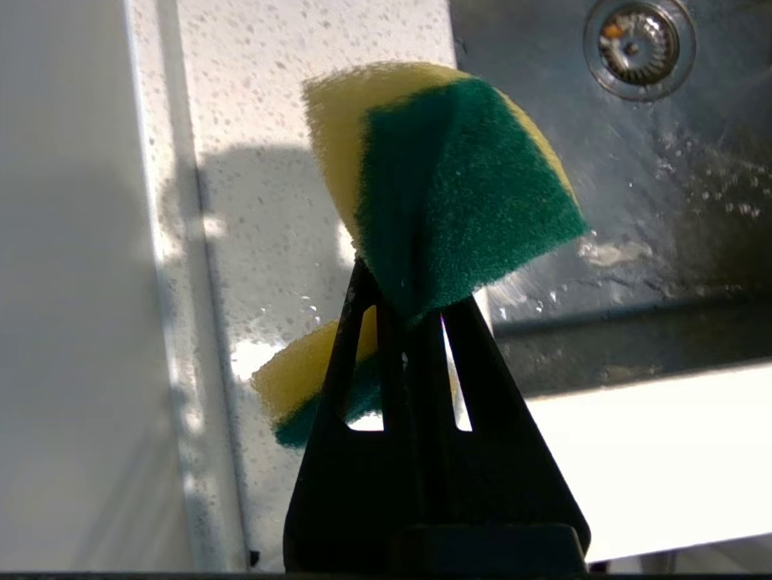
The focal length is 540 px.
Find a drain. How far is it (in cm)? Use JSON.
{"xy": [639, 28], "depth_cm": 56.4}
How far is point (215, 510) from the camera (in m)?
0.263
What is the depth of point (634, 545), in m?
0.316
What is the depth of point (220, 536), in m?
0.264
